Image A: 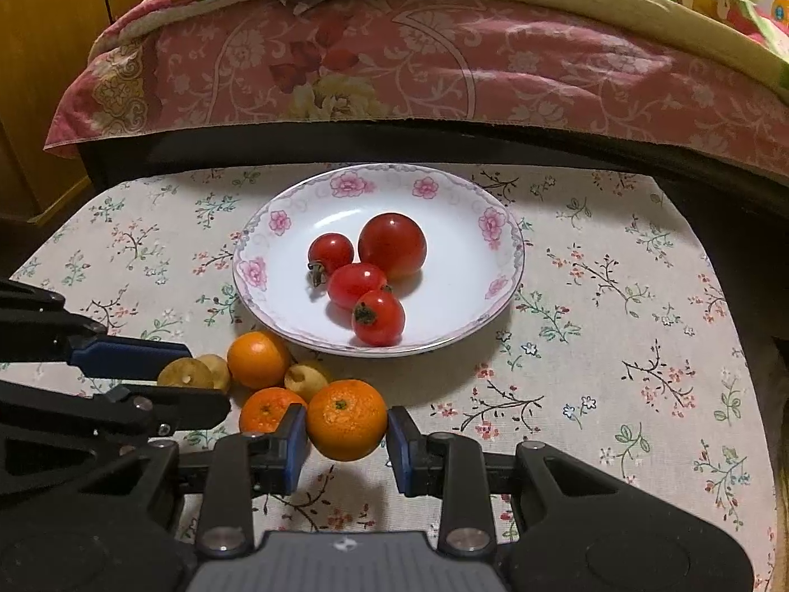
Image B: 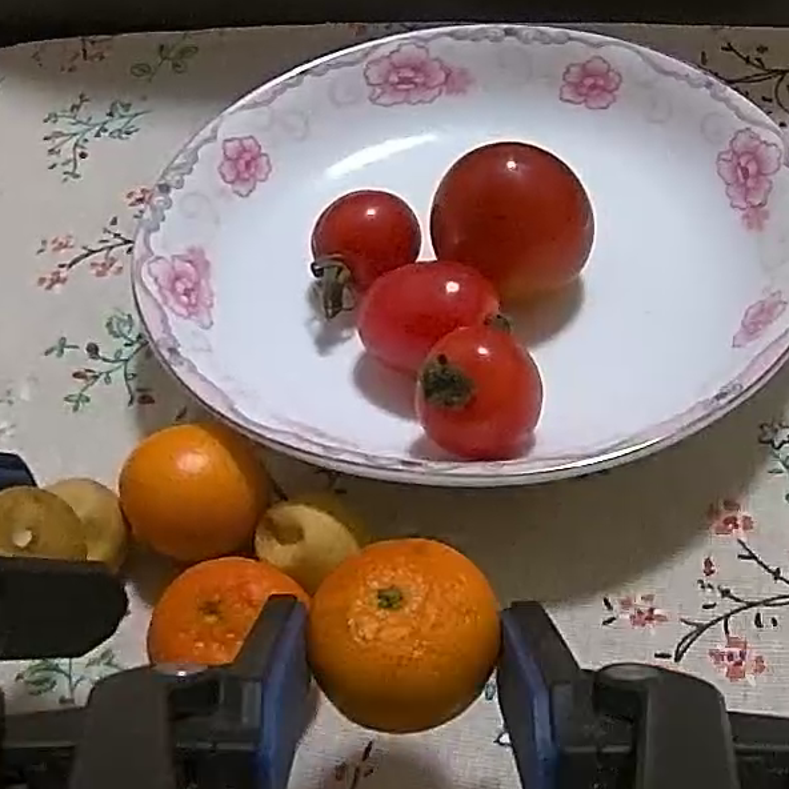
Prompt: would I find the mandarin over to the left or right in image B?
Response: left

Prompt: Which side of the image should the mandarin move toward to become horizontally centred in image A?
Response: right

